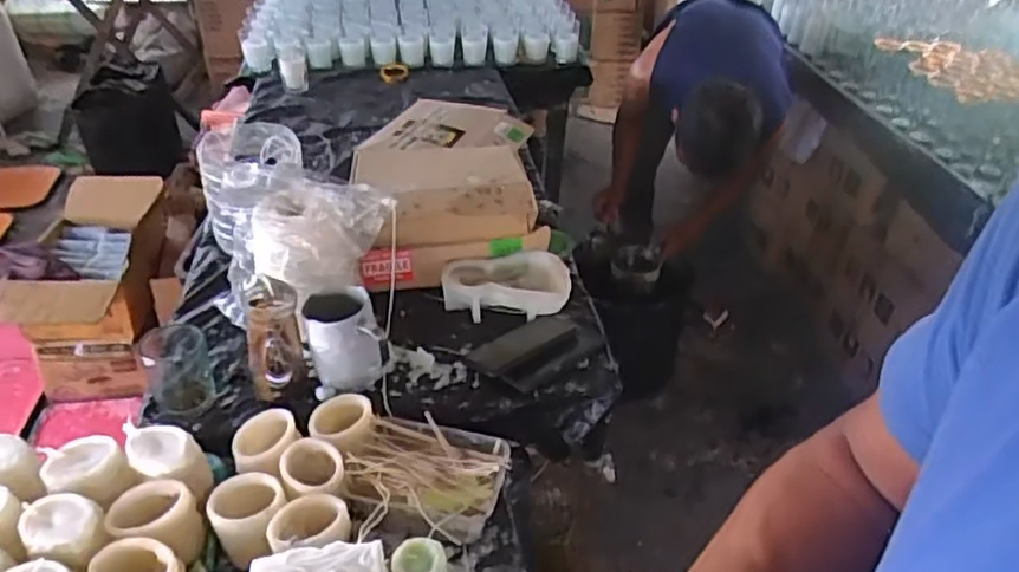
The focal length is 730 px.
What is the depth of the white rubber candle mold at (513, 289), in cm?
107.1
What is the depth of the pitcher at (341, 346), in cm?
91.8
